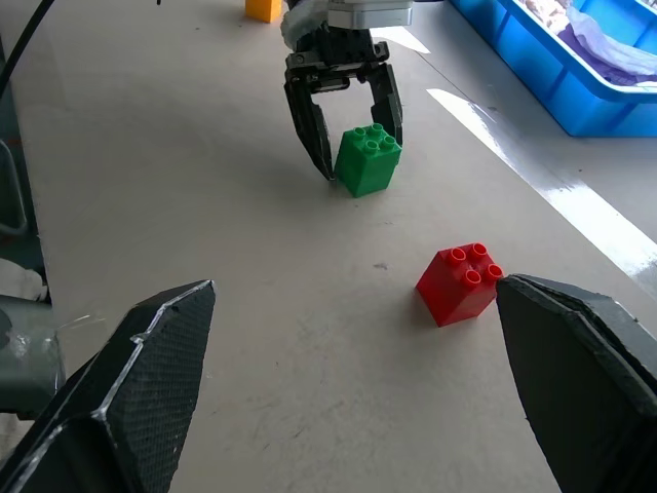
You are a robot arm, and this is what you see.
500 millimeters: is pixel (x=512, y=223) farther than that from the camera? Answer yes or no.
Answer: no
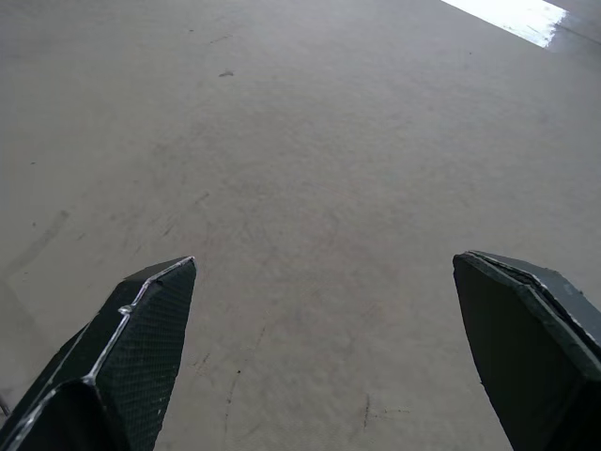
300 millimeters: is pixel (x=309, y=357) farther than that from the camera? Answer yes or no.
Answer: no
